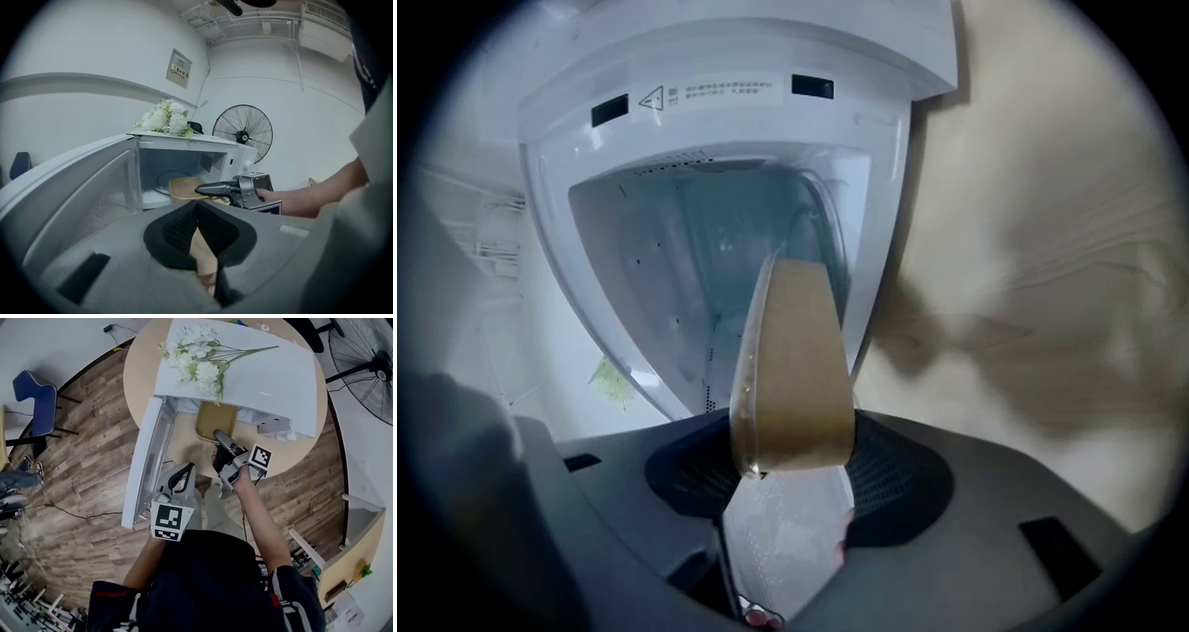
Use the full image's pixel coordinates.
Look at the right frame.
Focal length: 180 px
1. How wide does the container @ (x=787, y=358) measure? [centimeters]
Looks like 5.5 centimeters.
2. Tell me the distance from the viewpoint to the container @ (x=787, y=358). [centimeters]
About 8.9 centimeters from the camera.
